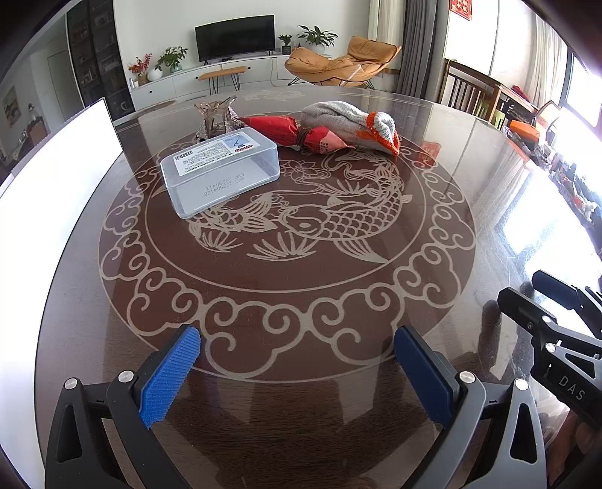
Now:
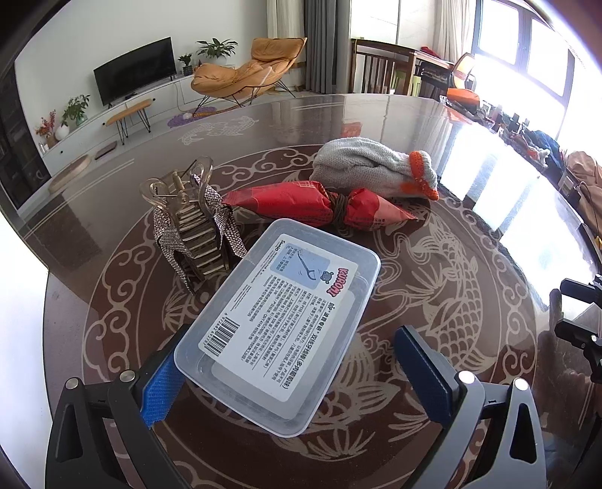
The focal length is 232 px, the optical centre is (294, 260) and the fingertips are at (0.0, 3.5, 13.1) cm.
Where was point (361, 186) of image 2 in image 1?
[323, 126]
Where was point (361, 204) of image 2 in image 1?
[313, 132]
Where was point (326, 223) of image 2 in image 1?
[292, 142]
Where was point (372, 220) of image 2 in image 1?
[318, 143]
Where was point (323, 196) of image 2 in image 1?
[292, 125]
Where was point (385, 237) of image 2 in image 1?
[333, 161]
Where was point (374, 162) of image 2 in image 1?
[337, 113]
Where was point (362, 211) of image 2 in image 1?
[313, 136]
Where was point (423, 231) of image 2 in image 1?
[369, 166]
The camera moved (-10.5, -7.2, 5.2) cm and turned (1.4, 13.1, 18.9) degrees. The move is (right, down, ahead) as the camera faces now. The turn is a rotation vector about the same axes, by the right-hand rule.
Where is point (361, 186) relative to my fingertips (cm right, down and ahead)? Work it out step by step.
Same point in image 1: (323, 126)
Lens distortion: noticeable, but triangulation still works here
Without the rotation = (323, 126) rotated by (-1.4, -13.1, -18.9) degrees = (226, 137)
Parallax in x = 226 - 361 = -135 px
Pixels from centre = 226 - 294 = -68 px
Depth = (focal length × move right - pixels from centre × move ahead) / parallax = (232 × (-10.5) - (-68) × 5.2) / (-135) = (-2436 - (-353.6)) / (-135) = -2082.4 / (-135) = 15.4 cm
Right of the camera ≈ 4.8 cm
Down from the camera ≈ -5.3 cm
From the fingertips = (right, down, depth) - fingertips = (4.8, -5.3, 15.4) - (0.0, 3.5, 13.1) = (4.8, -8.8, 2.3) cm
Would the fingertips close on that exact spot? no
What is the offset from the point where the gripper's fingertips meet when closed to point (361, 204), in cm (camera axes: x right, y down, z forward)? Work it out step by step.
Same point in image 1: (313, 132)
Lens distortion: noticeable, but triangulation still works here
Without the rotation = (313, 132) rotated by (-1.4, -13.1, -18.9) degrees = (218, 145)
Parallax in x = 218 - 361 = -143 px
Pixels from centre = 218 - 294 = -76 px
Depth = (focal length × move right - pixels from centre × move ahead) / parallax = (232 × (-10.5) - (-76) × 5.2) / (-143) = (-2436 - (-395.2)) / (-143) = -2040.8 / (-143) = 14.3 cm
Right of the camera ≈ 4.3 cm
Down from the camera ≈ -3.6 cm
From the fingertips = (right, down, depth) - fingertips = (4.3, -3.6, 14.3) - (0.0, 3.5, 13.1) = (4.3, -7.1, 1.2) cm
Would the fingertips close on that exact spot? no
